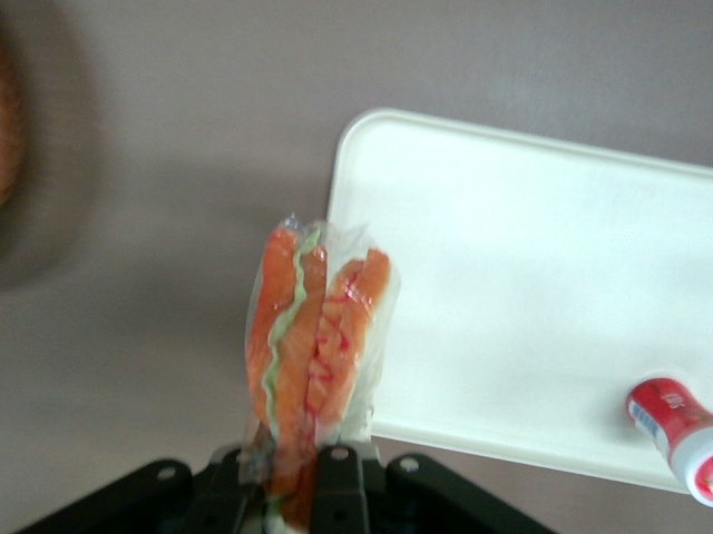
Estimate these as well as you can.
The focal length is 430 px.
1. Point to the cream tray.
(525,290)
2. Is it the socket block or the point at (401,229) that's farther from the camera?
Socket block not found
3. Where in the image do you see a sandwich, and how far from the camera (in centimetres)?
(318,335), 15 cm
4. Seen from the camera, which is farther off, the point at (676,492) or the point at (35,61)?
The point at (676,492)
